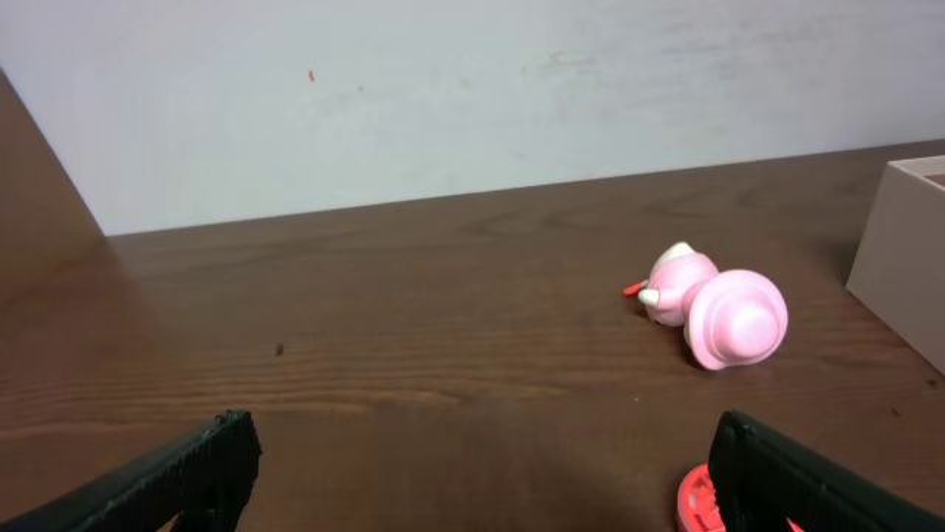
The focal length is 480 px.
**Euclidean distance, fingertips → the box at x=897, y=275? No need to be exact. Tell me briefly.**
37 centimetres away.

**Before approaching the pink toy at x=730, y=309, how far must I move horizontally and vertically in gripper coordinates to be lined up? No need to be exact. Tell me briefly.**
Shift 16 centimetres right and 8 centimetres down.

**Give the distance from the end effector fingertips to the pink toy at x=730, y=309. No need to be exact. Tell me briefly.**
Looks like 25 centimetres.

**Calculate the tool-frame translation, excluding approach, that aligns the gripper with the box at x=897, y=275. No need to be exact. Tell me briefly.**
It's 29 centimetres right and 8 centimetres down.

